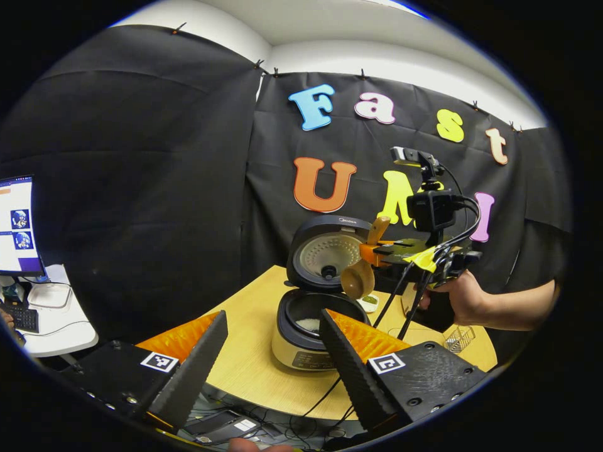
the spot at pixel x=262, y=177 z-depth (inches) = 39.3
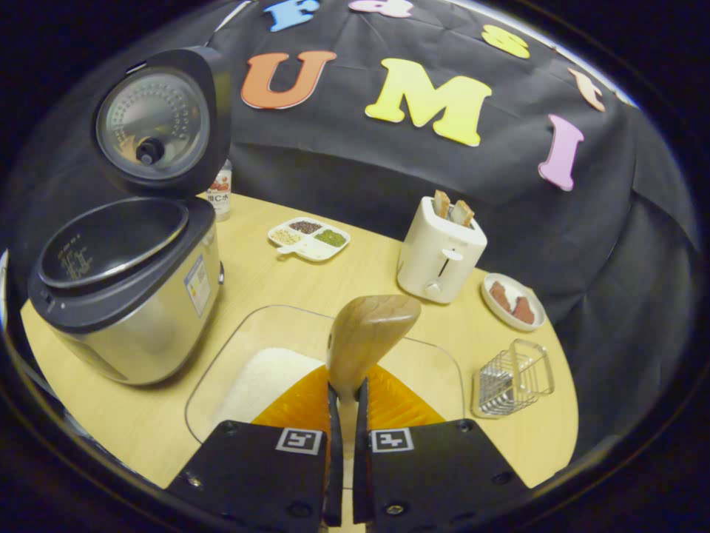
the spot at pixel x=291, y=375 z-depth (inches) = 9.2
